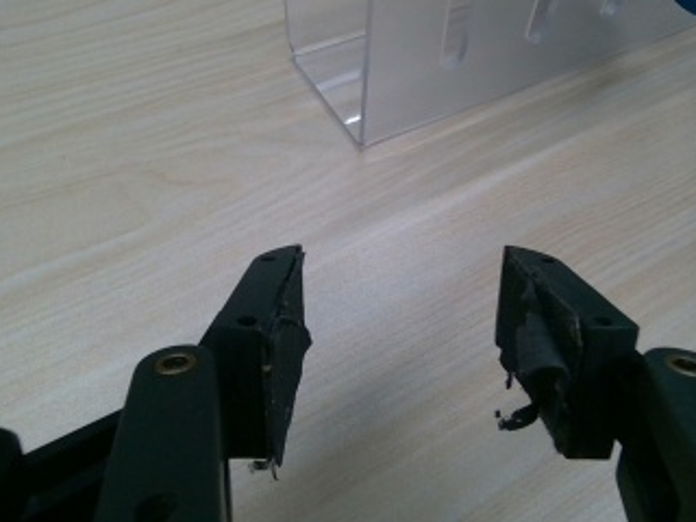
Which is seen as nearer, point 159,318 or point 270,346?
point 270,346

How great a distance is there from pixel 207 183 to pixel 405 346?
0.093 metres

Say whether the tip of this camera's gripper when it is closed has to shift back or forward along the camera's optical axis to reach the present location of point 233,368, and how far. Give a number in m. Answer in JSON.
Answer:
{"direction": "back", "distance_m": 0.039}

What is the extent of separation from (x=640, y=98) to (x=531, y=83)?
49 mm

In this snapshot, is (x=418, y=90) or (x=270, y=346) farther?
(x=418, y=90)

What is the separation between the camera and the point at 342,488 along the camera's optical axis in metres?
0.123

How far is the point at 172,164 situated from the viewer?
7.07 inches

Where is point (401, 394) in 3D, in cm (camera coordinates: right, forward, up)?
(1.5, 13.6, -3.9)

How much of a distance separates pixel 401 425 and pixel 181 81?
167 millimetres

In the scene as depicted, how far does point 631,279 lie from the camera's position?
158mm

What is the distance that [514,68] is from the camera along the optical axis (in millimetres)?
191

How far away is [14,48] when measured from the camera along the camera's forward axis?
0.698ft

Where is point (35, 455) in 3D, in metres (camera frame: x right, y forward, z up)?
(-0.041, 0.063, -0.026)

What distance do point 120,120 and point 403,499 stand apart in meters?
0.173

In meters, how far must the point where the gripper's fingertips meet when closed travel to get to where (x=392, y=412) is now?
0.041

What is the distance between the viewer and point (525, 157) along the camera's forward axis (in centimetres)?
18.6

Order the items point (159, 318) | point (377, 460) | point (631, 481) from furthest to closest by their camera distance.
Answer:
1. point (159, 318)
2. point (377, 460)
3. point (631, 481)

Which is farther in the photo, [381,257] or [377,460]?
[381,257]

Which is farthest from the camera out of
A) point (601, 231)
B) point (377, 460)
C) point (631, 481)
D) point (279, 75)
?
point (279, 75)

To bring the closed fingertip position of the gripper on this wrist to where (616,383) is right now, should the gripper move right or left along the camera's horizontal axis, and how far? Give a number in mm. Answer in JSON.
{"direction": "right", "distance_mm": 28}

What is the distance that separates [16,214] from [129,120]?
54 millimetres

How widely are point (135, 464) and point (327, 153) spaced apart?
148 millimetres

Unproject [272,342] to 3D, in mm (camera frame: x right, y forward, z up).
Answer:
(-12, 76, -13)

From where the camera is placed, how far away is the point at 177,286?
153 mm

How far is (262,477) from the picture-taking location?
12.4 cm

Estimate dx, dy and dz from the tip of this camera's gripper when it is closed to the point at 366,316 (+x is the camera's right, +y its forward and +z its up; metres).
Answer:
(-0.007, 0.036, -0.010)

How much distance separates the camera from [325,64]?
8.28 inches
